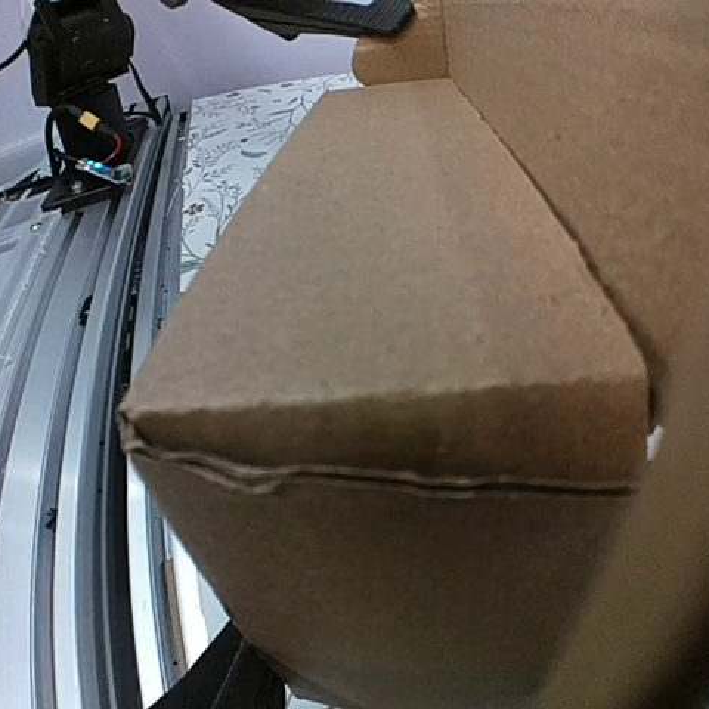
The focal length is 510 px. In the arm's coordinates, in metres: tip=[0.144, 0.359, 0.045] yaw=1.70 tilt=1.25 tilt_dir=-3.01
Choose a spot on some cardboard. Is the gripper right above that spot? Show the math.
Cardboard: pixel (386, 405)
Spot straight below the gripper: (402, 611)
Gap right in the image: about 0.000 m
Gap up in the image: about -0.006 m (measured parallel to the ground, though from here the point appears above the landing spot)
Image right, in the arm's axes = (cos(yaw), sin(yaw)) = (cos(1.70), sin(1.70)) = (-0.129, 0.992)
Image up, in the arm's axes = (-sin(yaw), cos(yaw)) = (-0.992, -0.129)
Move = gap right * image right + gap up * image up = 0.000 * (-0.129, 0.992) + (-0.006) * (-0.992, -0.129) = (0.006, 0.001) m
Goal = tip + move = (0.144, 0.359) + (0.006, 0.001) = (0.150, 0.360) m
Distance to move = sqrt(0.006^2 + 0.001^2) = 0.006 m
Lined up (within 0.02 m)? 0.006 < 0.02, so yes
